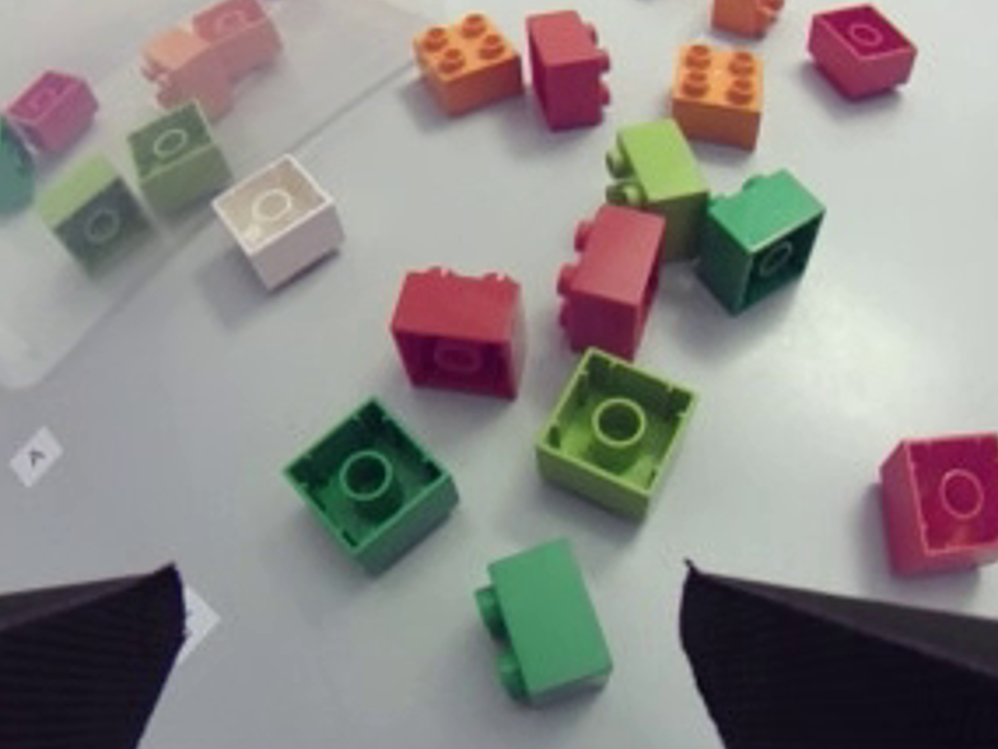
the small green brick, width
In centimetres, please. 2 cm
